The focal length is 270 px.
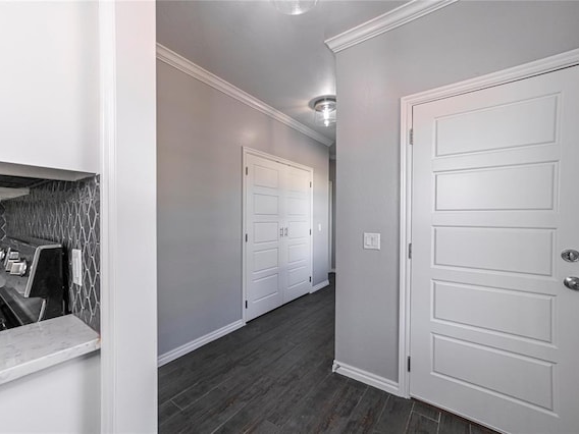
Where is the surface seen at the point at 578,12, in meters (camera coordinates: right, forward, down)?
(1.47, 1.37, -1.04)

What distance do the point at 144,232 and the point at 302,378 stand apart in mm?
1871

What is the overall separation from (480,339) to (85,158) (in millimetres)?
2165

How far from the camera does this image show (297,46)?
2.29m

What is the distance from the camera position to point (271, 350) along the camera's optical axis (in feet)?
8.50

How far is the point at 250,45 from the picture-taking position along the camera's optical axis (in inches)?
90.0

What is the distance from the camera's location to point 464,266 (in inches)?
66.9

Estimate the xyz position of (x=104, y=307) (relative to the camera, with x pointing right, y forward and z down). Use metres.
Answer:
(-0.54, 0.79, 0.26)

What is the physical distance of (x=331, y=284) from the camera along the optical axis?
5103 mm

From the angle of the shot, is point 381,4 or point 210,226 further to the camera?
point 210,226

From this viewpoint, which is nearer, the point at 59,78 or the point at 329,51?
the point at 59,78

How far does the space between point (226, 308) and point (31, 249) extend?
209 cm

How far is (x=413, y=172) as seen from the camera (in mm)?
1857

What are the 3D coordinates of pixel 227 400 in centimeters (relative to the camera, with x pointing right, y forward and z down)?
(-43, 189, 128)

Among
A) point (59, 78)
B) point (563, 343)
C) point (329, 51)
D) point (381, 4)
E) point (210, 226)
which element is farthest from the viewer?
point (210, 226)

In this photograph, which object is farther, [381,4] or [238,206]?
[238,206]

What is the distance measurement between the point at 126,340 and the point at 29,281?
446 mm

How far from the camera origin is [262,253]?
137 inches

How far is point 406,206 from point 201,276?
78.5 inches

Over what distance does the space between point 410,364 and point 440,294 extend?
55 cm

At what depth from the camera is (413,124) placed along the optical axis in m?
1.86

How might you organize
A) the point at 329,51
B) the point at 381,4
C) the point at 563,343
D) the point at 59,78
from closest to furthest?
the point at 59,78 → the point at 563,343 → the point at 381,4 → the point at 329,51

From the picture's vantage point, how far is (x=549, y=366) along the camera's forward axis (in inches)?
57.2
